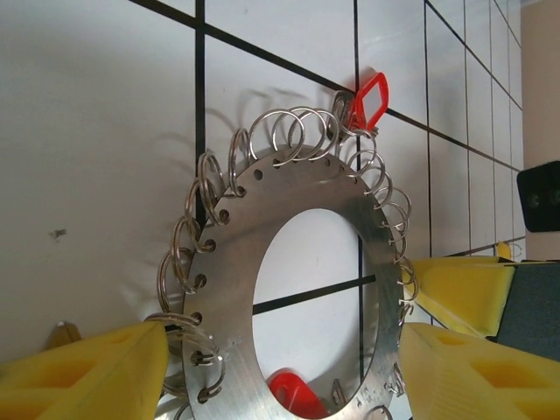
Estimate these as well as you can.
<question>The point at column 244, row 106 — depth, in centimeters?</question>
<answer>Measured from the camera, the point at column 244, row 106 is 13.0 centimeters away.</answer>
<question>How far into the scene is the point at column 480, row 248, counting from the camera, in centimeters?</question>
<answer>The depth of the point at column 480, row 248 is 35.6 centimeters.</answer>
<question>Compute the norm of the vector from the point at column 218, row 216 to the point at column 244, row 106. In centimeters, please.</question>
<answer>As the crow flies, the point at column 218, row 216 to the point at column 244, row 106 is 4.4 centimeters.</answer>
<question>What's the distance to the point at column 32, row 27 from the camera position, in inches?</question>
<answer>Relative to the camera, the point at column 32, row 27 sits at a depth of 3.2 inches.</answer>
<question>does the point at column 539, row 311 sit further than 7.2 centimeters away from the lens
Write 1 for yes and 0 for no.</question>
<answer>1</answer>
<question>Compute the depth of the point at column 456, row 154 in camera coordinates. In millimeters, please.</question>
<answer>From where the picture was taken, the point at column 456, row 154 is about 305 millimeters away.</answer>
